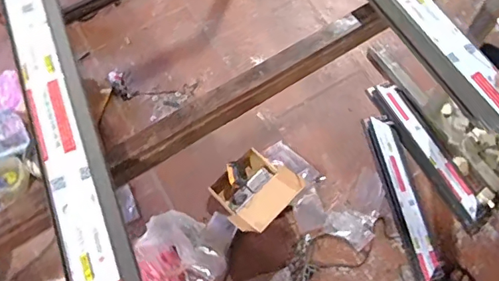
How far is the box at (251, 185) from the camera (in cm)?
145.5
